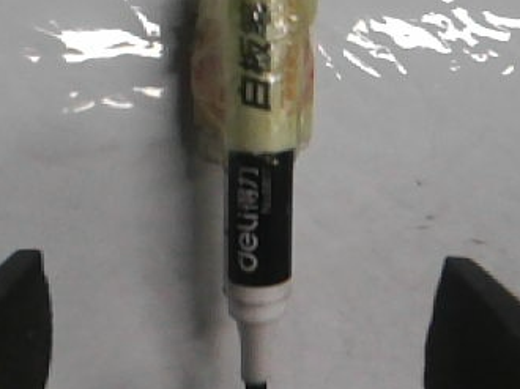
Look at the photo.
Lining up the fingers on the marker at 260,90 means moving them 0.4 cm right and 1.6 cm up.
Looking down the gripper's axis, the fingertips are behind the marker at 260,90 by 4.9 cm.
